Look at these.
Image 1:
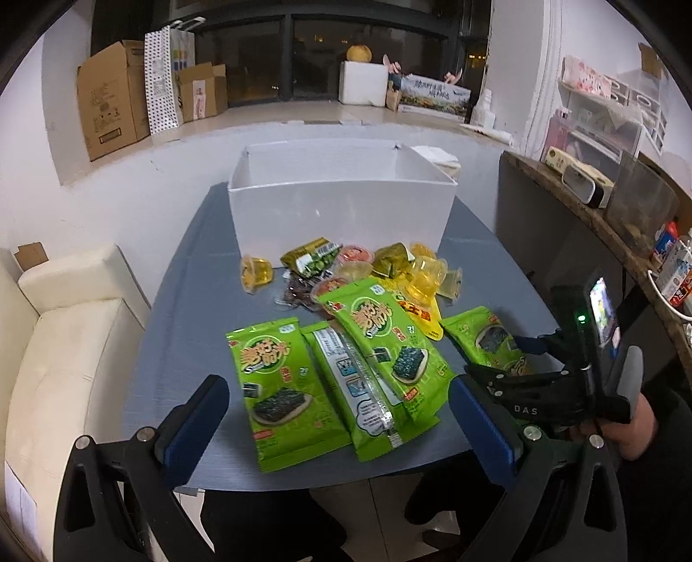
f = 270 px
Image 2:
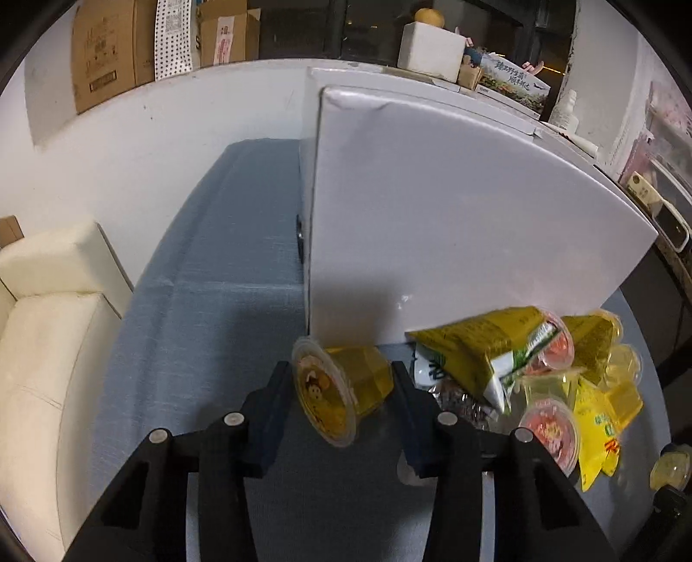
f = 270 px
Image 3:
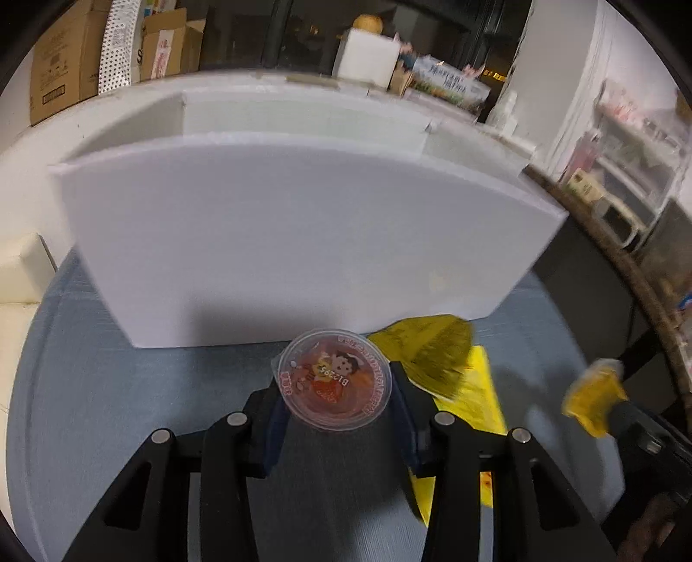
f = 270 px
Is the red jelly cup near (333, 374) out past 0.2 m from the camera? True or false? False
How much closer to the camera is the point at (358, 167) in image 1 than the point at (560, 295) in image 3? 0.426 m
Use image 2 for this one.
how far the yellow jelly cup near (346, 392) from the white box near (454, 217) 0.071 m
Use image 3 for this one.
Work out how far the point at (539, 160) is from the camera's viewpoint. 0.521 m
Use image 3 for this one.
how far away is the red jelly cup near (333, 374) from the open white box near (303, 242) 0.053 m
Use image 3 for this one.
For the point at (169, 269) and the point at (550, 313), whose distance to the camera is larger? The point at (550, 313)
